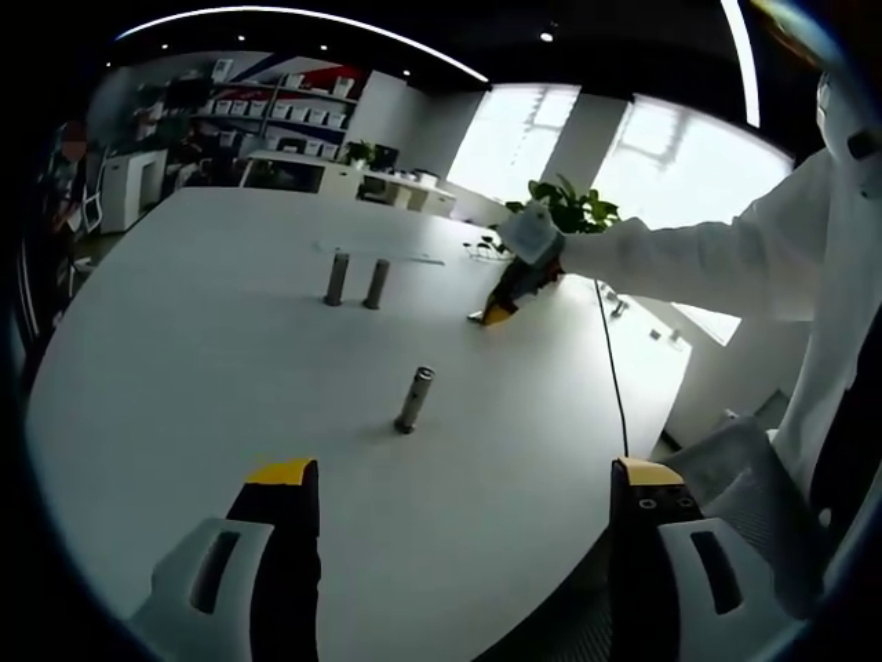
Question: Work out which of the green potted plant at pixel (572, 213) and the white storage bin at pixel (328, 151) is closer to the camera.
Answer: the green potted plant

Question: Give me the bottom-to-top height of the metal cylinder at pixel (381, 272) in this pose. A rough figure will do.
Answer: 60 mm

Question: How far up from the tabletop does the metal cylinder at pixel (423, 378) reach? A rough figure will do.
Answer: 62 mm

